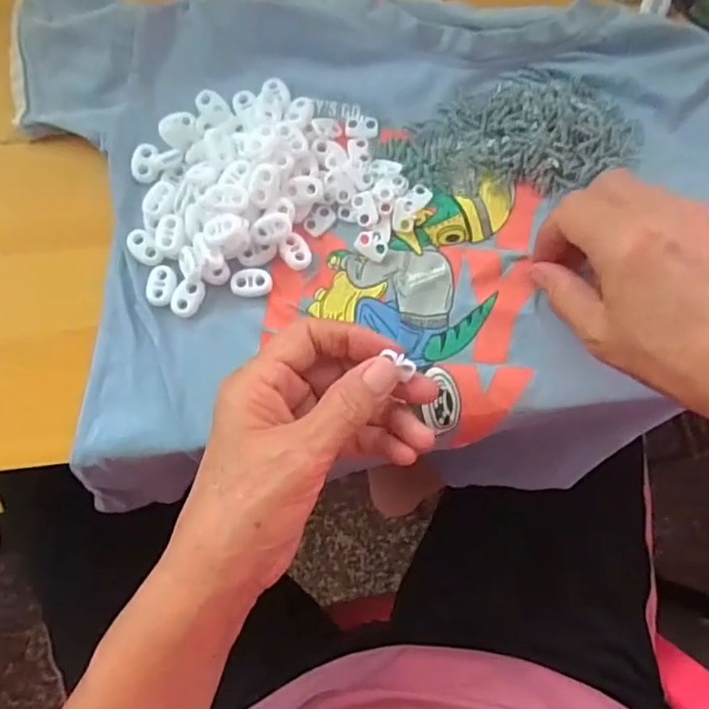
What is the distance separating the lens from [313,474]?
24.5 centimetres

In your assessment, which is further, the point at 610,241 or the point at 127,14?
the point at 127,14

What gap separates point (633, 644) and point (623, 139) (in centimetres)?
32.8

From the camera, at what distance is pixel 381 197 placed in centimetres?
33.5

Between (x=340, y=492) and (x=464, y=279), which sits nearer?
(x=464, y=279)

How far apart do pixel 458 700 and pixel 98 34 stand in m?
0.425

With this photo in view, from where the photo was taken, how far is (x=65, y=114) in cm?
33.5

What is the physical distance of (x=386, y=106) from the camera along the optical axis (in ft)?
1.129

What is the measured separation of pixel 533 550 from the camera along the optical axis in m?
0.439

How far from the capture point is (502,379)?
320mm

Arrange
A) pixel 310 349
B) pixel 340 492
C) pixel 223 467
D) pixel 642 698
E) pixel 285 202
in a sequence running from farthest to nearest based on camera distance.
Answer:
pixel 340 492, pixel 642 698, pixel 285 202, pixel 310 349, pixel 223 467

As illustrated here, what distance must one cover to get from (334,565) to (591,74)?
0.678 metres

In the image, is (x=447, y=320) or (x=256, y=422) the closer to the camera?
(x=256, y=422)

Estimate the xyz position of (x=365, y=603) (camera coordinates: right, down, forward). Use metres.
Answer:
(0.010, 0.219, 0.514)

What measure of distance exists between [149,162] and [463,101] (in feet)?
0.595

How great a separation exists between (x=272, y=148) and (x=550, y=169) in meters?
0.154

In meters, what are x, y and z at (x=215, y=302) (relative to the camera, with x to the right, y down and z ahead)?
(-0.077, -0.029, 0.331)

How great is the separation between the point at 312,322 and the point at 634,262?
0.142 m

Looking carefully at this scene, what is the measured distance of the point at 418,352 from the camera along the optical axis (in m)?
0.326

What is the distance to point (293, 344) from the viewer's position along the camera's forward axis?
0.898 ft

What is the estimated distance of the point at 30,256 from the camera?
35.8 centimetres

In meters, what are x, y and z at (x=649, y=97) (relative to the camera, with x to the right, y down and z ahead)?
(0.167, -0.146, 0.346)

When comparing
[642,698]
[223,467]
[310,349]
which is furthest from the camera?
[642,698]
